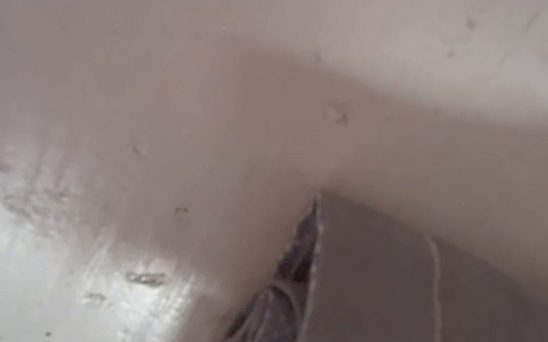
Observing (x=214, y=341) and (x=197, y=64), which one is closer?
(x=197, y=64)

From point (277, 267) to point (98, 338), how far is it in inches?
1.61

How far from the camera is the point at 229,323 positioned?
0.325 feet

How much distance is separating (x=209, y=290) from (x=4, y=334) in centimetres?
4.3

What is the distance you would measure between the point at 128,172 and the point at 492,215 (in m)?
0.071

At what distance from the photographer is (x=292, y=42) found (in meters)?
0.079

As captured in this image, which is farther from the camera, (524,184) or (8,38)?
(524,184)

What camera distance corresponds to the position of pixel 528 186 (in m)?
0.095

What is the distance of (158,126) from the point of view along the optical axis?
0.081 meters

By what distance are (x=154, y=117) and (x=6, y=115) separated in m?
0.023

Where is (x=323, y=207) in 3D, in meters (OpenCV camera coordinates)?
(0.009, 0.007, 0.087)

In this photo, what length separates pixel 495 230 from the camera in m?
0.098

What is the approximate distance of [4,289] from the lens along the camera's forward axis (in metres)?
0.088

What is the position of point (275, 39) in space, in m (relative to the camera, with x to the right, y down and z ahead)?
(0.000, -0.019, 0.078)

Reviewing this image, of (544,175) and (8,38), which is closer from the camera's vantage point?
(8,38)

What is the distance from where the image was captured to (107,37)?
7.5 cm

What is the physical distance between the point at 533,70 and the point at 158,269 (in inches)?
2.99

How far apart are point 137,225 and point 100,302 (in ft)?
0.063

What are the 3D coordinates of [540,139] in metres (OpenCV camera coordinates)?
(0.050, -0.005, 0.091)

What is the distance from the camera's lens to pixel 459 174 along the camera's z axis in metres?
0.092

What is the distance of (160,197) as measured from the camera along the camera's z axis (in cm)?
8.6
